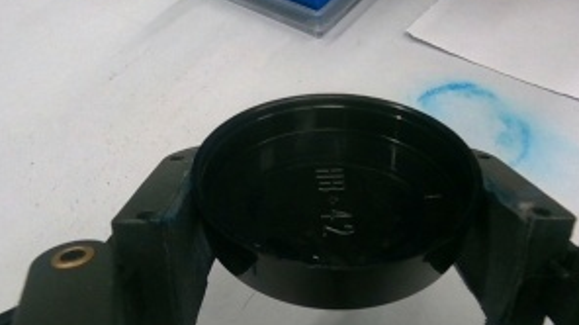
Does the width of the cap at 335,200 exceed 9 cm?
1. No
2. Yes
1.
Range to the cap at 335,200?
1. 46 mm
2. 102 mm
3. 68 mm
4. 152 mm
2.
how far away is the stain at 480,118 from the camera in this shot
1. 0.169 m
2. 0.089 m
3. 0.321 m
1.
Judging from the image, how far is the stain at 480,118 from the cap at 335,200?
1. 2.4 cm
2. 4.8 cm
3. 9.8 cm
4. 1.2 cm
3.
